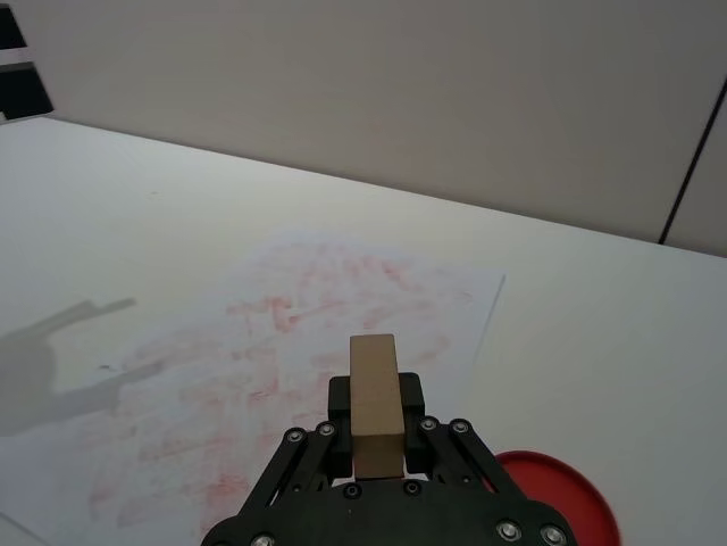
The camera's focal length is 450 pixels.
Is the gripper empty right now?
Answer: No, it's holding a block.
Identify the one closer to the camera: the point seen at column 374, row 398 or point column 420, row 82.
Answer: Of the point seen at column 374, row 398 and point column 420, row 82, the camera is closer to the point seen at column 374, row 398.
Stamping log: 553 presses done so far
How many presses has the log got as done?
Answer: The log shows 553 presses done so far.
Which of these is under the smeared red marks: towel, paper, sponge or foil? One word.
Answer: Paper
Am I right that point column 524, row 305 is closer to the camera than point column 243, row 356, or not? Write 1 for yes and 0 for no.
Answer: 0
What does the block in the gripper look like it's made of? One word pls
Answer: Wood
